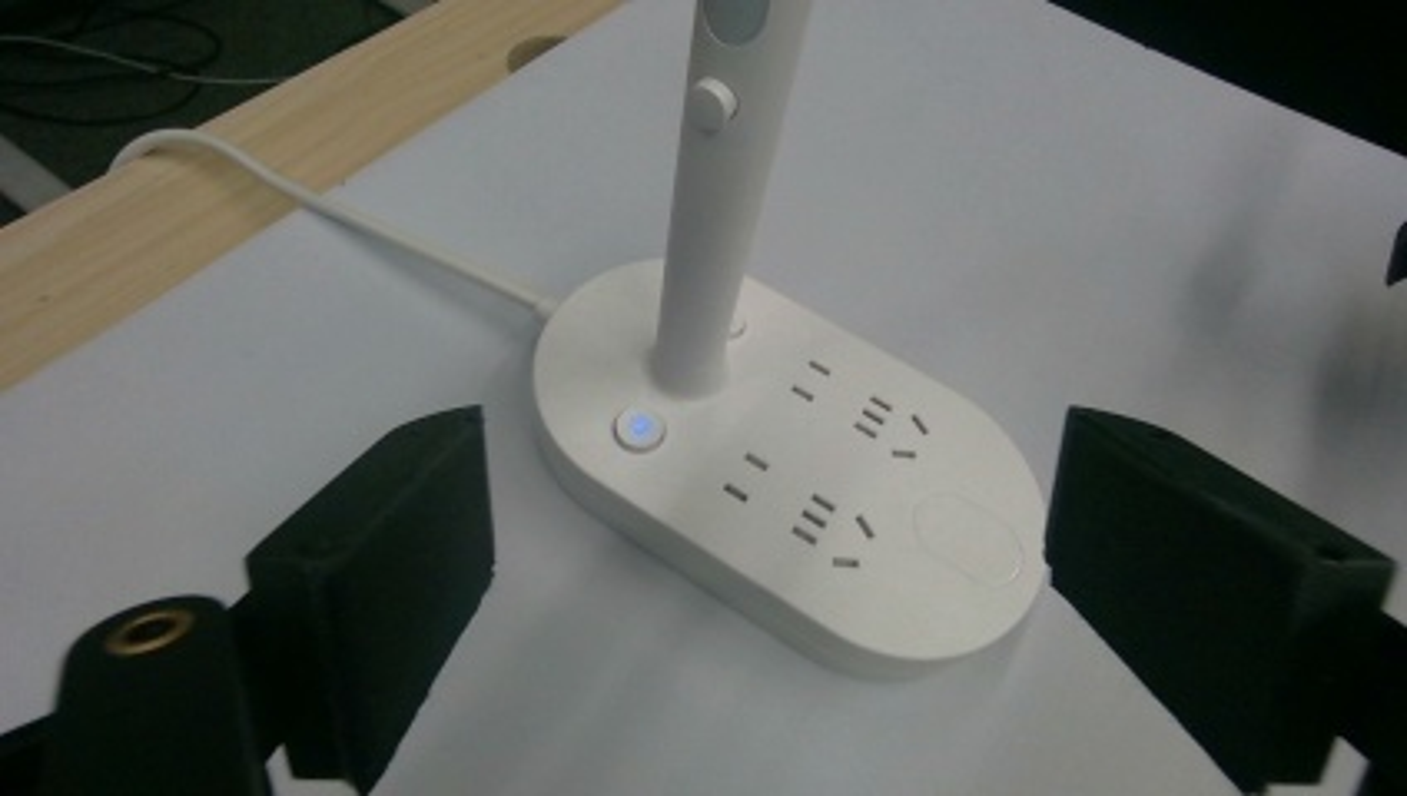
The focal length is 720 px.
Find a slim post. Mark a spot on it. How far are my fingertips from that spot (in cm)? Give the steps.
Where the fingertips would meet: at (768, 439), depth ≈ 11.2 cm
Slim post: at (721, 200), depth ≈ 16.4 cm
Ahead = object depth − fingertip depth = 16.4 − 11.2 = 5.2 cm
Right of the fingertips ≈ -0.6 cm
Down from the fingertips ≈ -5.2 cm
Distance = √(ahead² + right² + down²) = √(5.2² + (-0.6)² + (-5.2)²) = 7.4 cm
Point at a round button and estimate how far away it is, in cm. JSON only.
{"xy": [642, 432], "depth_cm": 22.5}
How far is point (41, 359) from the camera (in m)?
0.272
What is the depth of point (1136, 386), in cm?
30.2
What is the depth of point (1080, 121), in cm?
39.6
